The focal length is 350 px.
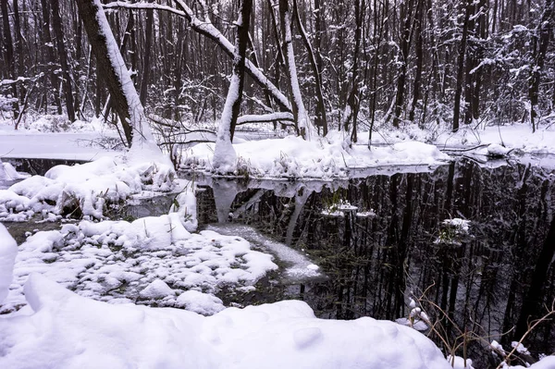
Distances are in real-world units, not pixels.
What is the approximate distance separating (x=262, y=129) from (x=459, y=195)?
19.5 metres

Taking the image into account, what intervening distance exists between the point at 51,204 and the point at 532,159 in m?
14.2

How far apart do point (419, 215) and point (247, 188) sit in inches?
143

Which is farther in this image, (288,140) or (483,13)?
(483,13)

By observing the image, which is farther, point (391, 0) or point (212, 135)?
point (391, 0)

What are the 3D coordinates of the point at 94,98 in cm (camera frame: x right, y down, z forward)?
(-1453, -684, 2820)

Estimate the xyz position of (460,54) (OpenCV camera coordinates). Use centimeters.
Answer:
(890, -636, 1728)

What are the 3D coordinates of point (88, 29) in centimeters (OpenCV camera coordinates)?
(-376, -309, 705)

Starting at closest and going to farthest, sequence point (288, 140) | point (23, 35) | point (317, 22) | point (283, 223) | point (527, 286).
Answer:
point (527, 286)
point (283, 223)
point (288, 140)
point (317, 22)
point (23, 35)

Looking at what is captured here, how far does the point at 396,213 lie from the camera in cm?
588

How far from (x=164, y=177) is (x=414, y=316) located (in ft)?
18.0

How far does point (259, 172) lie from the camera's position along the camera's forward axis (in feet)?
29.6

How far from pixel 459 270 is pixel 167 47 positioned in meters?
29.6

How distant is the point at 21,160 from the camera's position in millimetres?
10438

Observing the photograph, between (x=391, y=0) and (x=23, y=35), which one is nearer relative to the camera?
(x=391, y=0)

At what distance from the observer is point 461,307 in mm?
2996

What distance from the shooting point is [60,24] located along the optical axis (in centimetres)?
1794

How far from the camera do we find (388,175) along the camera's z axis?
9609mm

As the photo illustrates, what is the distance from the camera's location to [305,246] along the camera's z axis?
14.3 feet

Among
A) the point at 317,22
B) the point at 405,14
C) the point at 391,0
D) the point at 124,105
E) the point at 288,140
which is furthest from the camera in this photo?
the point at 391,0

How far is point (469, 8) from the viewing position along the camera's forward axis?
52.3ft

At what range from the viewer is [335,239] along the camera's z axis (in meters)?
4.63

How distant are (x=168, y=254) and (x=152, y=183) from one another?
3.41 metres
